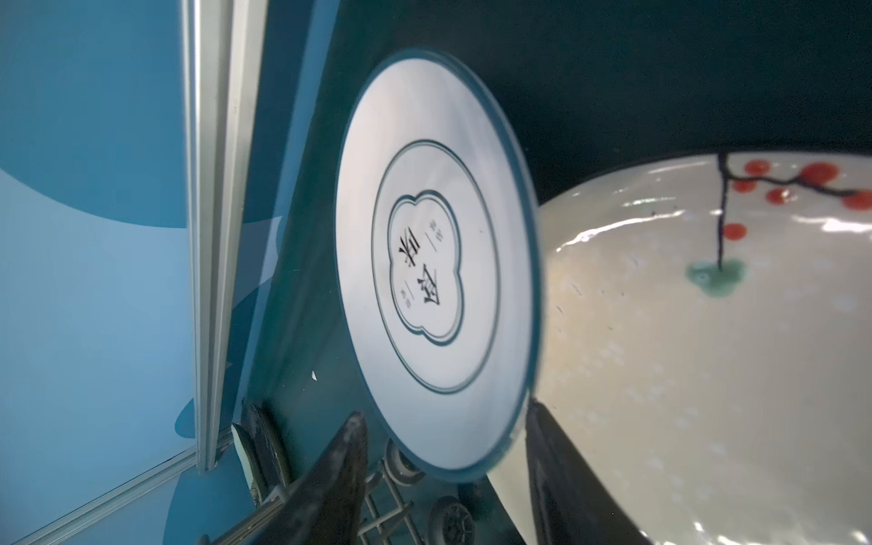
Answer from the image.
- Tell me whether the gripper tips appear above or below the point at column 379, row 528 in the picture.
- above
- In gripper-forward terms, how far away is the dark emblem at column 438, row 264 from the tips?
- 3.3 in
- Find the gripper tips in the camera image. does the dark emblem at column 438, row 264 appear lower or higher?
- higher
